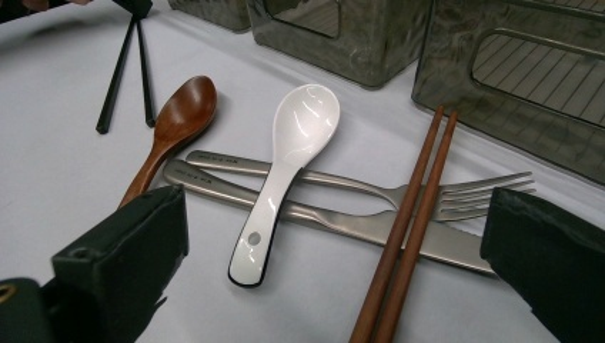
**Please verify whether the lens is less than 30 centimeters from the spot at pixel (290, 287). Yes or no?**
Yes

**Could you work out the distance between the spot at pixel (290, 287) and the spot at pixel (117, 46)? No need to be exact.**
Roughly 34 centimeters

**Tell me how far into the scene the spot at pixel (117, 46) sits, measured from the camera. No need to be exact.**
Roughly 34 centimeters

